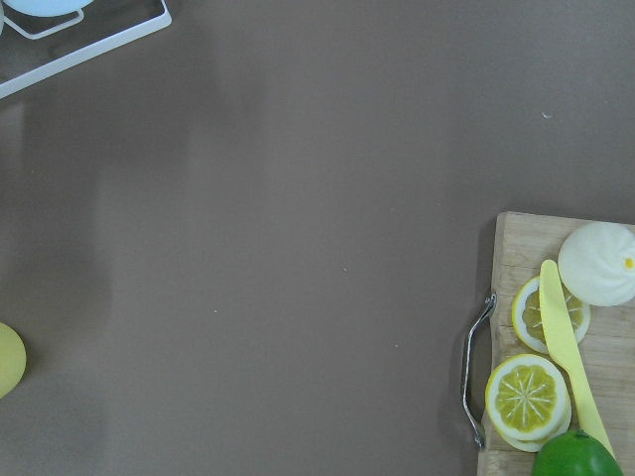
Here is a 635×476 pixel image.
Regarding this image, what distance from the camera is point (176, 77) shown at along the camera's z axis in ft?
1.142

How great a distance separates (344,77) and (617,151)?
22.5cm

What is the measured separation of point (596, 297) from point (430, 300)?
0.365 ft

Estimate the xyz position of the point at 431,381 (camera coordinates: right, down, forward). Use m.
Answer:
(0.084, 0.105, 0.344)

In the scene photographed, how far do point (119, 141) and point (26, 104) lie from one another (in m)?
0.074

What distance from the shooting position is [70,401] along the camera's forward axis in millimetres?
328

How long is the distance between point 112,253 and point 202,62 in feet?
0.517

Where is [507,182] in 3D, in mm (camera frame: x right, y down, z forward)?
(147, -45, 358)

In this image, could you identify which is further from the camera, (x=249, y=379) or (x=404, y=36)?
(x=404, y=36)

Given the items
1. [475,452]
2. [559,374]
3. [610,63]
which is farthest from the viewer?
[610,63]

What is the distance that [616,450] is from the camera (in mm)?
335

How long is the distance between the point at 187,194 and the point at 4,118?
0.479 feet

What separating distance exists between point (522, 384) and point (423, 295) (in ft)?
0.294

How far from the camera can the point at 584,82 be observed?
367 mm

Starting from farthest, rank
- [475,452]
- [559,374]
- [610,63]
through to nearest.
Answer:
[610,63], [475,452], [559,374]

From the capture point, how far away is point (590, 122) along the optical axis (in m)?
0.366

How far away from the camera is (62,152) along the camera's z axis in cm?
34.0

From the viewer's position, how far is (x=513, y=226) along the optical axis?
341 mm

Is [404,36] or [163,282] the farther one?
[404,36]

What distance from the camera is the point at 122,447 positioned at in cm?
32.8

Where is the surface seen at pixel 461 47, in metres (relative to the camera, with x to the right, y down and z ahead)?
(0.113, -0.153, 0.363)

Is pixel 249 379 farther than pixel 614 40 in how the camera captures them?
No

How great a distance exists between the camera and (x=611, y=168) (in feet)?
1.200
